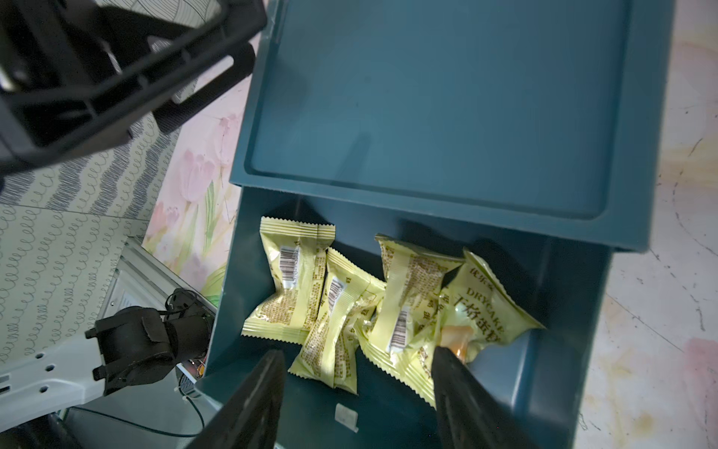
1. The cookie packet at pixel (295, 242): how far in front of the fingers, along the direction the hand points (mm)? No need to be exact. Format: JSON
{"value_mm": 93}
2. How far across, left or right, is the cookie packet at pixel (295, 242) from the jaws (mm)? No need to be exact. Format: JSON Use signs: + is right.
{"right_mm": -44}
